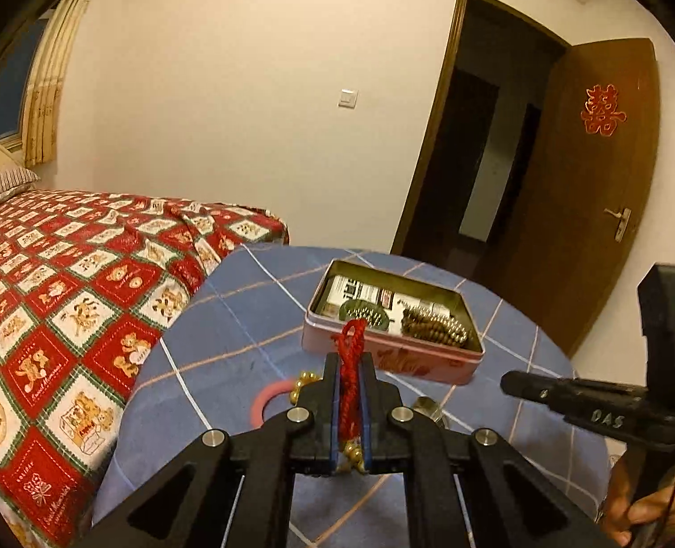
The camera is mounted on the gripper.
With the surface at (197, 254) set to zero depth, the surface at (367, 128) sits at eighty-nine centimetres.
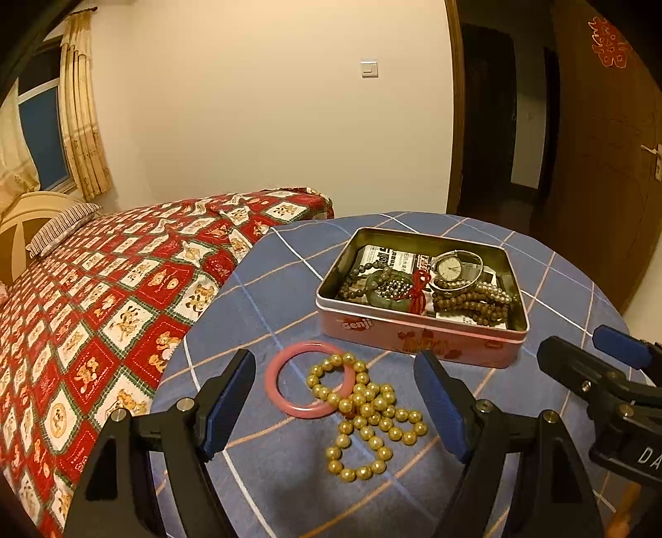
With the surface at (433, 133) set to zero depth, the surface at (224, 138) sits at twenty-six centimetres.
